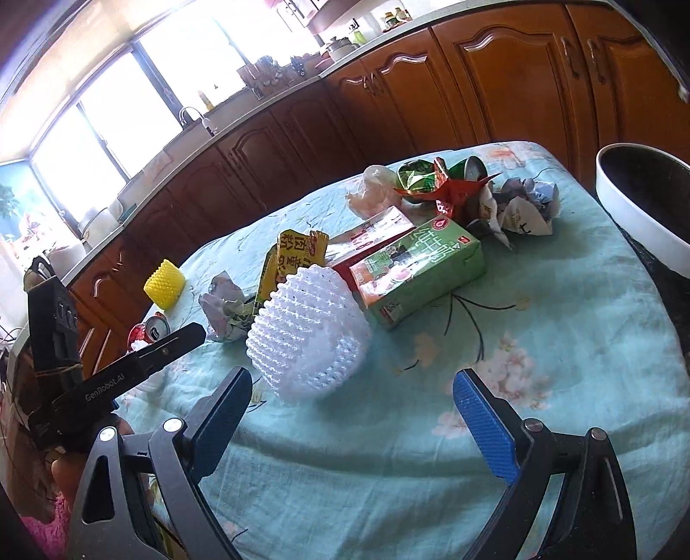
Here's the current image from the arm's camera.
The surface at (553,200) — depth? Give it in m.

0.146

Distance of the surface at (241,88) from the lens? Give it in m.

1.353

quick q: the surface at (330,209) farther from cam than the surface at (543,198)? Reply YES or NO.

YES.

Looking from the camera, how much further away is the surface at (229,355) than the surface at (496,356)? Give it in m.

0.139

